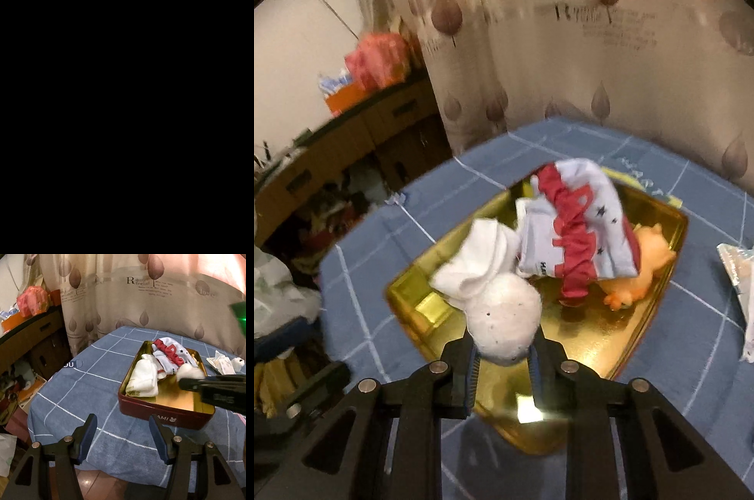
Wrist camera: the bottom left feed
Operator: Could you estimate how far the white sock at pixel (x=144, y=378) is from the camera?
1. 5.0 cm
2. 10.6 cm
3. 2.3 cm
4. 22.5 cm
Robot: 4
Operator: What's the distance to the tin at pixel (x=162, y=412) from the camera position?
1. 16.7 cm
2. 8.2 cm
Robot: 1
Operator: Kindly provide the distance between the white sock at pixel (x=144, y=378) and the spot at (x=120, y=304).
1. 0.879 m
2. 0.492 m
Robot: 2
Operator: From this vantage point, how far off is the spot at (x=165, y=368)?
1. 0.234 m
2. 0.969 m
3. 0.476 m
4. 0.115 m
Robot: 1
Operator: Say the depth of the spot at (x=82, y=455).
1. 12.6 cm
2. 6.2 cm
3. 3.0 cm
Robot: 2
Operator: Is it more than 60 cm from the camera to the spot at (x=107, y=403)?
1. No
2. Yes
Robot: 1
